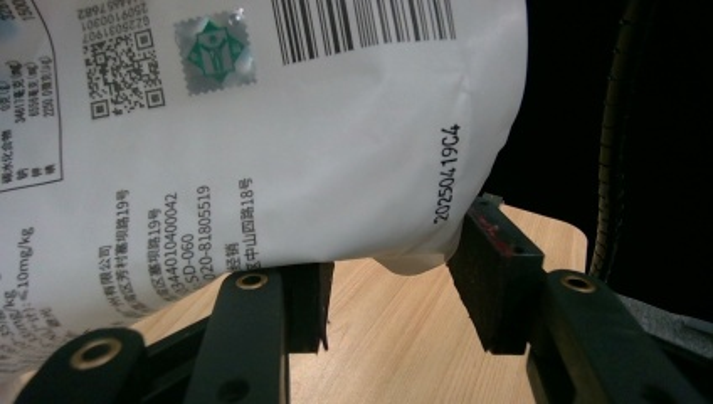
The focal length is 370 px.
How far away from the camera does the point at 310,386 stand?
19.9 centimetres

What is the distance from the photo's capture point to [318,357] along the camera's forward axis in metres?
0.215

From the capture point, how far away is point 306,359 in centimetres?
21.4

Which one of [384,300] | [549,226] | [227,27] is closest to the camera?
[227,27]

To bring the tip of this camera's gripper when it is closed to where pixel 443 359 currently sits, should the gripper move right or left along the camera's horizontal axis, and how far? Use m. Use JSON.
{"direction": "right", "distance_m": 0.042}

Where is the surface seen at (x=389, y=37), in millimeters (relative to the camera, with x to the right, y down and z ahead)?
(6, -30, 67)

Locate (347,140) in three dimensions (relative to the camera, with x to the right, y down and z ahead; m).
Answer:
(-0.002, -0.012, 0.070)

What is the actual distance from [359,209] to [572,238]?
33.0 cm

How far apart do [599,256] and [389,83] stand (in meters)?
0.250

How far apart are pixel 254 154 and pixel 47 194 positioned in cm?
4.3

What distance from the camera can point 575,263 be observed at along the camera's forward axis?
0.303 m

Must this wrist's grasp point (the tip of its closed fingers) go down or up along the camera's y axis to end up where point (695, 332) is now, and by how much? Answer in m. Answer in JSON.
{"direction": "down", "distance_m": 0.334}

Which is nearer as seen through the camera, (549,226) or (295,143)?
(295,143)

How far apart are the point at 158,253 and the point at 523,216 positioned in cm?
35.5

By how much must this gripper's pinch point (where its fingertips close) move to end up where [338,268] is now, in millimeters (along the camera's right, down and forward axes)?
(-24, 44, 171)

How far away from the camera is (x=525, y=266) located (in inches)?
2.86

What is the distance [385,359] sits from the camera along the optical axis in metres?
0.216

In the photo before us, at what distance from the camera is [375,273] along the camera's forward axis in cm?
28.1

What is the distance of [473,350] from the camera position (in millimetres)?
224

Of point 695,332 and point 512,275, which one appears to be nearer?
point 512,275

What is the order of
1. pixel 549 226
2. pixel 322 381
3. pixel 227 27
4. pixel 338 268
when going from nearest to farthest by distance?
pixel 227 27
pixel 322 381
pixel 338 268
pixel 549 226

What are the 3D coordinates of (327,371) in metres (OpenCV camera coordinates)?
(-0.017, 0.096, 0.207)

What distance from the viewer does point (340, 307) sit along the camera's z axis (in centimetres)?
25.0

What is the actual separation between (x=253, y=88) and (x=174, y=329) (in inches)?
8.30

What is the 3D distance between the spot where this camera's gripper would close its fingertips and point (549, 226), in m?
0.293
